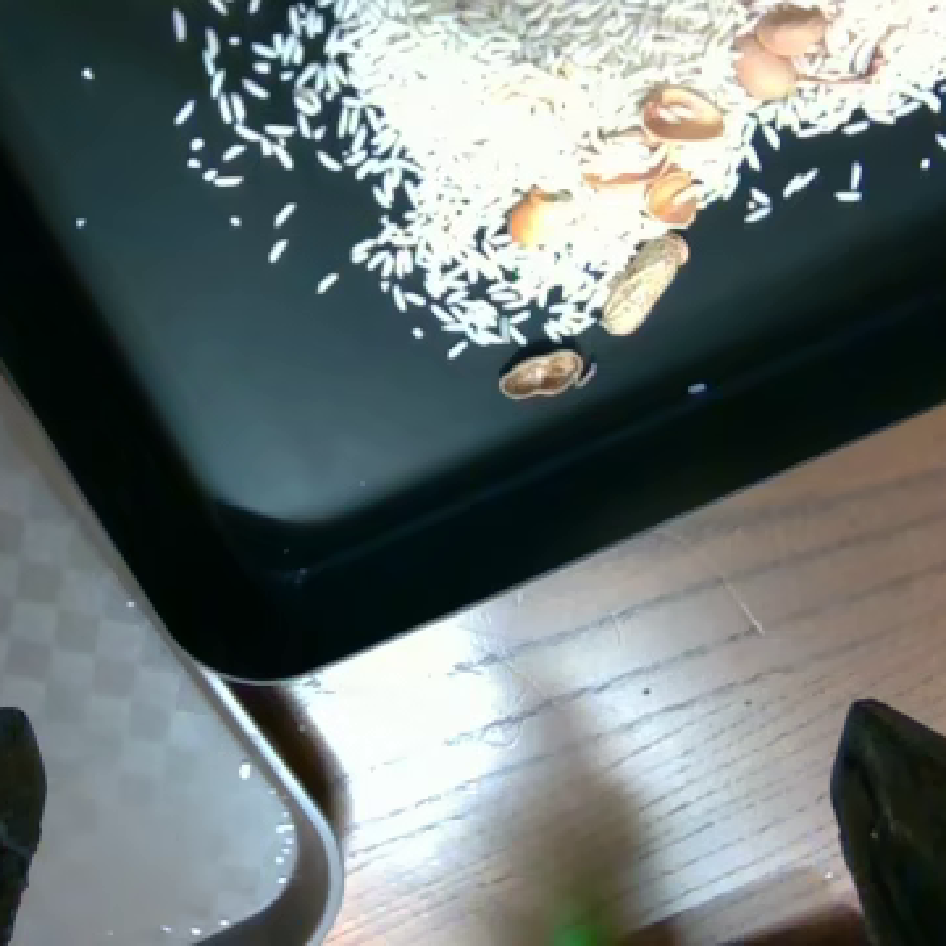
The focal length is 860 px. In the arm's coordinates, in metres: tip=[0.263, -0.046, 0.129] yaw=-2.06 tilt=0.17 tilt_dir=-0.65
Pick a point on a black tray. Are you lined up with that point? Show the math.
Black tray: pixel (332, 495)
Where the gripper would land: (409, 464)
Error right in the picture ≈ -0.021 m
Error up in the picture ≈ -0.009 m
Picture right, in the arm's axes = (cos(yaw), sin(yaw)) = (cos(-2.06), sin(-2.06)) = (-0.470, -0.883)
Picture up, in the arm's axes = (-sin(yaw), cos(yaw)) = (0.883, -0.470)
Move = error right * picture right + error up * picture up = -0.021 * (-0.470, -0.883) + (-0.009) * (0.883, -0.470) = (0.002, 0.023) m
New position = tip + move = (0.263, -0.046) + (0.002, 0.023) = (0.265, -0.023) m
Distance to move = sqrt(0.002^2 + 0.023^2) = 0.023 m
Lined up (within 0.02 m)? 0.023 >= 0.02, so no
